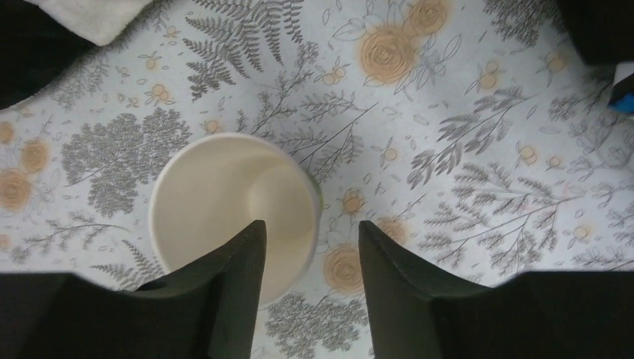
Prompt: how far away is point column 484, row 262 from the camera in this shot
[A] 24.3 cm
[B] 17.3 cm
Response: [A]

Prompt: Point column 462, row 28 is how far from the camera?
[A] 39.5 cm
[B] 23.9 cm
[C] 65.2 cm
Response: [B]

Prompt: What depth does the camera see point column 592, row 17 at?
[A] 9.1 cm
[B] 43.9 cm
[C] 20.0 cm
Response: [C]

